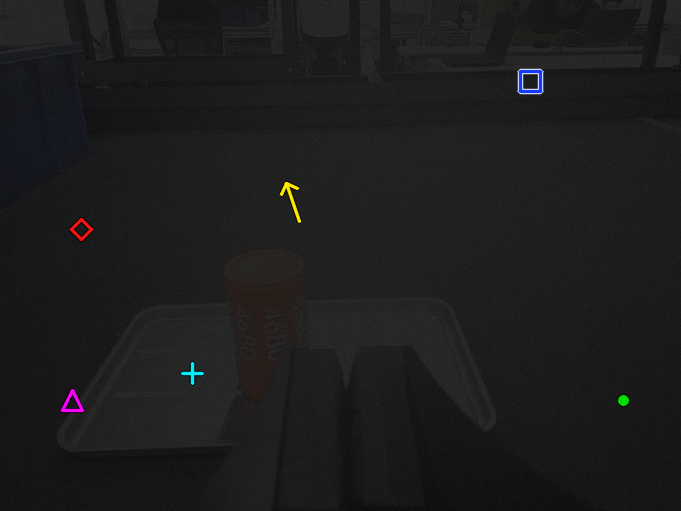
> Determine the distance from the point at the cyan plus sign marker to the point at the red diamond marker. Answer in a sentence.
It's about 12.1 inches.
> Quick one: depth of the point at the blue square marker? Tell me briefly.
Looks like 37.8 inches.
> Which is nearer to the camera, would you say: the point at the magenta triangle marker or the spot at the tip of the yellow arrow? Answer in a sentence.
It's the point at the magenta triangle marker.
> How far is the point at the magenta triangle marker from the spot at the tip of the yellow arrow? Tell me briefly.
16.5 inches
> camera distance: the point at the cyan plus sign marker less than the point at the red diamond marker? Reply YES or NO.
YES
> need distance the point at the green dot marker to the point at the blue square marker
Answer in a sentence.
It's about 30.5 inches.
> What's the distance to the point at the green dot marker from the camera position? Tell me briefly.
Close to 12.2 inches.
